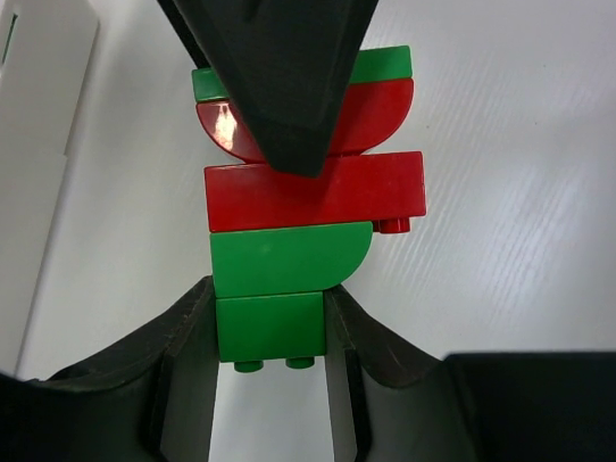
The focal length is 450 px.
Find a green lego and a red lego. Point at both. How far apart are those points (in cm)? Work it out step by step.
Green lego: pixel (261, 327), depth ≈ 12.7 cm
Red lego: pixel (375, 107), depth ≈ 12.5 cm
Offset across the image ≈ 7.0 cm
Depth offset = 12.7 - 12.5 = 0.2 cm
Straight-line distance = sqrt(offset across the image^2 + depth offset^2) = sqrt(7.0^2 + 0.2^2) = 7.0 cm
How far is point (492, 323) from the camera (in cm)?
27.4
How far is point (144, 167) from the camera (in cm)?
29.6
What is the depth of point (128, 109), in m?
0.300
